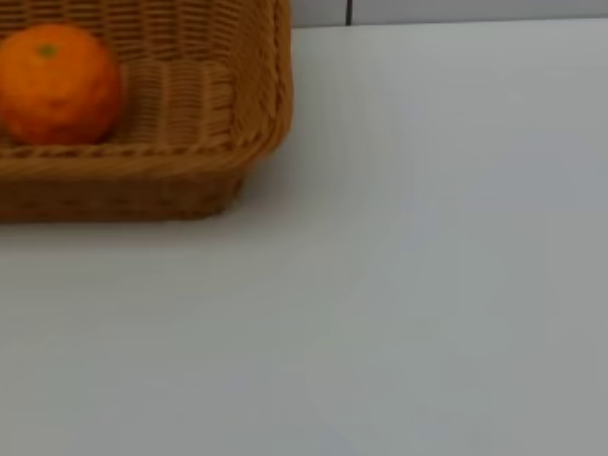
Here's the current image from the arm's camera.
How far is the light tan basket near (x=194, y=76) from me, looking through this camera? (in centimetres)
about 65 cm

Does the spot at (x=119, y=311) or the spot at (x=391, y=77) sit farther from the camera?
the spot at (x=391, y=77)

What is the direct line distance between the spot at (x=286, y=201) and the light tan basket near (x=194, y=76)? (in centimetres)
about 13 cm

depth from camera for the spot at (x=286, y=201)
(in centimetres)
about 57 cm

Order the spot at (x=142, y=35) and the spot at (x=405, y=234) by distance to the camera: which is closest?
the spot at (x=405, y=234)

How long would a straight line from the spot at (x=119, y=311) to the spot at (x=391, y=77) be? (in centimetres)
about 25 cm

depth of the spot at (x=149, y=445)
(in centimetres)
about 45 cm

